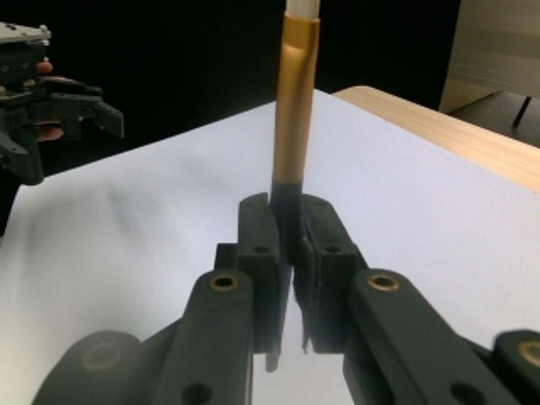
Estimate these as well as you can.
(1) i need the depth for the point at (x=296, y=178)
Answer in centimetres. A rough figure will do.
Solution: Approx. 9 cm.
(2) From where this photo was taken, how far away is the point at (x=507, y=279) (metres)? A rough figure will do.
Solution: Approx. 0.27 m.
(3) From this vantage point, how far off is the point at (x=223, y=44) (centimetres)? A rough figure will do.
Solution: Approx. 106 cm.
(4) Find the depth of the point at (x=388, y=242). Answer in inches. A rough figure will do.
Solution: Approx. 13 in.
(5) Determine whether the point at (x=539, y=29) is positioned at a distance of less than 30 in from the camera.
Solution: No.
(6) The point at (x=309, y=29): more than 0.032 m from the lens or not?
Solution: Yes.
